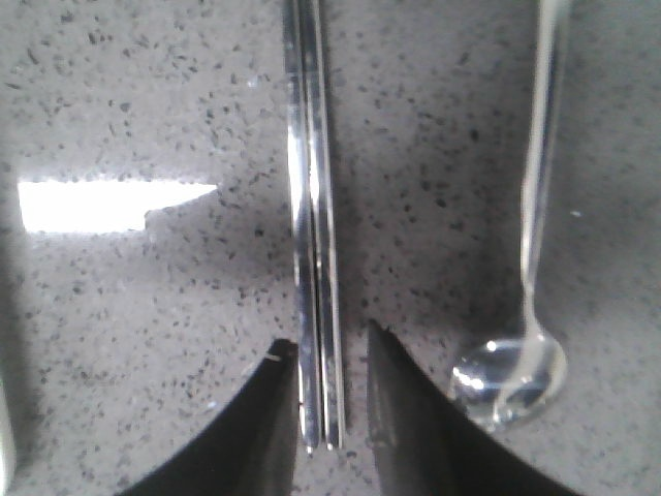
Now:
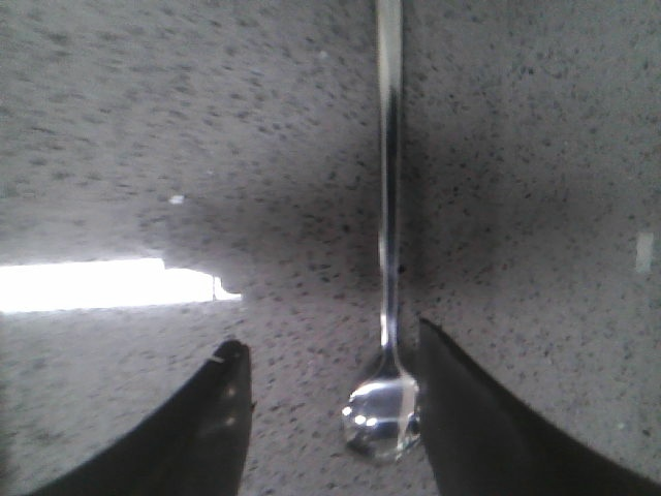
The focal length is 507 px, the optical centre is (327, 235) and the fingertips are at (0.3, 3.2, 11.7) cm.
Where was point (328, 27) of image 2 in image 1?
out of view
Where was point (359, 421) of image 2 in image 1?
[465, 381]
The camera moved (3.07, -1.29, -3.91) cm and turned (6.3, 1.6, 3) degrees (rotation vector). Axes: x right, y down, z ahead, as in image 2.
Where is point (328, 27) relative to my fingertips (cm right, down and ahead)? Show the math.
In image 1: out of view, so can't triangulate
Depth by eye ≈ 18.0 cm
Right of the camera = (x - centre x) * depth / focal length = (328 - 327) * 18.0 / 507 = 0.0 cm
Down from the camera = (y - centre y) * depth / focal length = (27 - 235) * 18.0 / 507 = -7.4 cm
From the fingertips = (right, down, depth) - fingertips = (0.0, -7.4, 18.0) - (0.3, 3.2, 11.7) = (-0.3, -10.6, 6.3) cm
If I closed now, would that point be between the fingertips? no
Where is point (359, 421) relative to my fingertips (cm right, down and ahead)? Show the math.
In image 1: (465, 381)
Lens distortion: small
Corrected for the turn = (465, 381) rotated by (-6.3, -1.6, -3) degrees = (464, 435)
Shift in x = 464 - 359 = 105 px
Pixels from centre = 464 - 327 = 137 px
Depth = (focal length * move right - pixels from centre * move ahead) / shift = (507 * 3.07 - 137 * (-3.91)) / 105 = (1556.49 - (-535.67)) / 105 = 2092.16 / 105 = 19.9 cm
Right of the camera = (x - centre x) * depth / focal length = (359 - 327) * 19.9 / 507 = 1.3 cm
Down from the camera = (y - centre y) * depth / focal length = (421 - 235) * 19.9 / 507 = 7.3 cm
From the fingertips = (right, down, depth) - fingertips = (1.3, 7.3, 19.9) - (0.3, 3.2, 11.7) = (1.0, 4.1, 8.2) cm
If I closed now, would that point be between the fingertips? no
